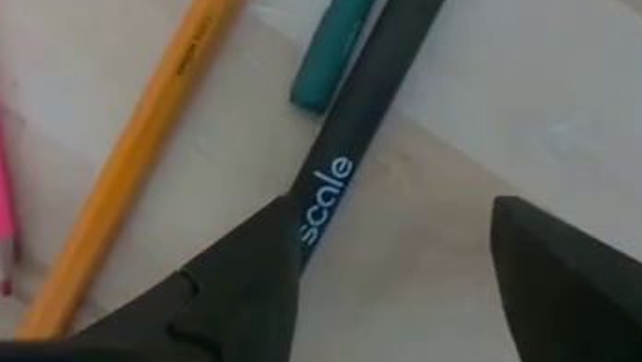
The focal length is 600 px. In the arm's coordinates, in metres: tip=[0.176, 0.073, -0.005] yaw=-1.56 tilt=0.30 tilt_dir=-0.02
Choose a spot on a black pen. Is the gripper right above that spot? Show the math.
Black pen: pixel (386, 58)
Spot straight below the gripper: (392, 204)
Gap right in the image ~ -0.003 m
Gap up in the image ~ 0.029 m
Image right, in the arm's axes = (cos(yaw), sin(yaw)) = (cos(-1.56), sin(-1.56)) = (0.011, -1.000)
Image up, in the arm's axes = (-sin(yaw), cos(yaw)) = (1.000, 0.011)
Move = gap right * image right + gap up * image up = -0.003 * (0.011, -1.000) + 0.029 * (1.000, 0.011) = (0.029, 0.003) m
Goal = tip + move = (0.176, 0.073) + (0.029, 0.003) = (0.205, 0.076) m
Length of the move = sqrt(0.029**2 + 0.003**2) = 0.029 m
Lined up (within 0.02 m)? 0.029 >= 0.02, so no
